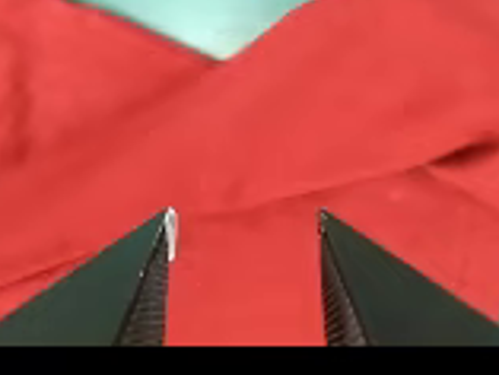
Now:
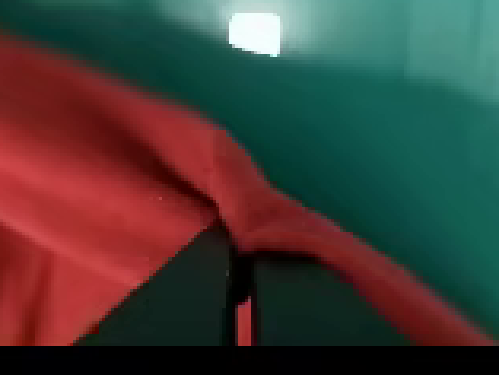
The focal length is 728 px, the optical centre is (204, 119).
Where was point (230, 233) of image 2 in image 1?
on the gripper
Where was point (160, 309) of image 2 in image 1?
on the gripper
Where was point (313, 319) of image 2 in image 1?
on the gripper
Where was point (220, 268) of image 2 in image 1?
on the gripper
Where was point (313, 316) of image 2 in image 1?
on the gripper
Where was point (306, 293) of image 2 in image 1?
on the gripper
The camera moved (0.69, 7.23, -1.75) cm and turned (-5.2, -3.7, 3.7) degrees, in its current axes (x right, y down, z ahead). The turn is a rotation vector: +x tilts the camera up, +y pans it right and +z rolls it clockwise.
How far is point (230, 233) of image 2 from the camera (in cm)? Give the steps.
Match in image 1: it moves with the camera, so can't triangulate
Depth ≈ 15.1 cm
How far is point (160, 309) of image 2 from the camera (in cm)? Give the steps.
Match in image 1: it moves with the camera, so can't triangulate
Depth ≈ 11.5 cm
